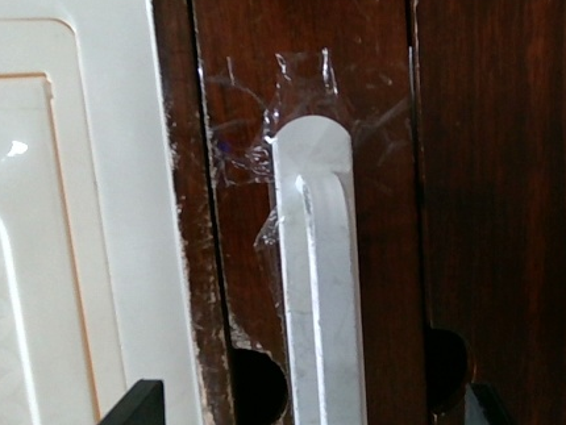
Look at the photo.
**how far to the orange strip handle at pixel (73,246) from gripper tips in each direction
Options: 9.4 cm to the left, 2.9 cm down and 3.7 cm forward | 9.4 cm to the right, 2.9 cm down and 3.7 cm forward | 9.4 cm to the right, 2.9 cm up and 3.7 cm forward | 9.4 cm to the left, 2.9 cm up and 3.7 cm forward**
9.4 cm to the left, 2.9 cm up and 3.7 cm forward

